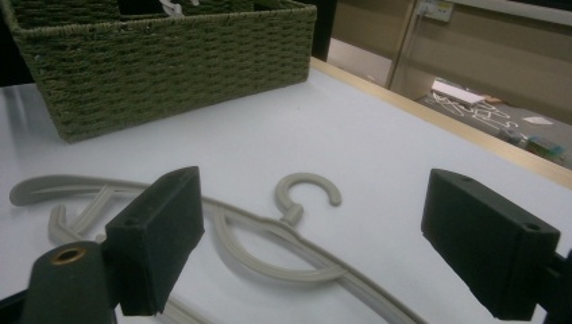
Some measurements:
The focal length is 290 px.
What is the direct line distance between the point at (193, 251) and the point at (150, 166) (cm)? Approximately 12.3 cm.
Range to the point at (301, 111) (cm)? Approximately 43.6 cm.
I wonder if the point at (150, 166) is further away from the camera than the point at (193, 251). Yes.
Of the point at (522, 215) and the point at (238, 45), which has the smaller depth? The point at (522, 215).
